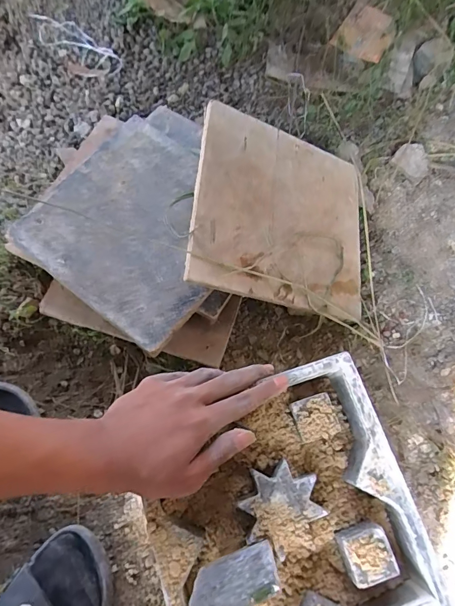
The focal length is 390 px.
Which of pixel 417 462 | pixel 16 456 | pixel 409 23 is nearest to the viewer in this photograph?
pixel 16 456

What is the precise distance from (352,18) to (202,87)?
28.0 cm

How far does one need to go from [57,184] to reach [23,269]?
0.126 meters

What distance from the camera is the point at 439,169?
0.618 meters

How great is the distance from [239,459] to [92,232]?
1.062 feet

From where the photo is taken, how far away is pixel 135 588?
44.4 cm

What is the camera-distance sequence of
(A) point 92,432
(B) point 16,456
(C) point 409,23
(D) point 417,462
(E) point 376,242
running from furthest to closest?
(C) point 409,23, (E) point 376,242, (D) point 417,462, (A) point 92,432, (B) point 16,456

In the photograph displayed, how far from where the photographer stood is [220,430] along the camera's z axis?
346mm

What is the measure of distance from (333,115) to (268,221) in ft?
0.897

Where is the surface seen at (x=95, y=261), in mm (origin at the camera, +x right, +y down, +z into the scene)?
(-162, -51, 483)

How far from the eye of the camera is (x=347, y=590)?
35.7 centimetres

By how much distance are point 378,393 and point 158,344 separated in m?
0.290

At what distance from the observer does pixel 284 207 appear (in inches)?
20.21

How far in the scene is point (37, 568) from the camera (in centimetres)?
41.8

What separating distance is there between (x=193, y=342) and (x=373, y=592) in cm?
31.3

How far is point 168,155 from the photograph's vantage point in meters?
0.543

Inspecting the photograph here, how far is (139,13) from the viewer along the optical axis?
669 millimetres

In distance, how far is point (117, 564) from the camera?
1.489 ft

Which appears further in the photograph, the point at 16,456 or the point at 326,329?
the point at 326,329

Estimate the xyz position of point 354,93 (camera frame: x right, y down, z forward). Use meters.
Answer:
(0.205, -0.339, 0.636)

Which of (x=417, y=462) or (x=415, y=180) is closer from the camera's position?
(x=417, y=462)

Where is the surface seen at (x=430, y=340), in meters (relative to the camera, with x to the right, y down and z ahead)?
(0.276, 0.050, 0.533)

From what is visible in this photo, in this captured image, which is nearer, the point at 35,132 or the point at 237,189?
the point at 237,189
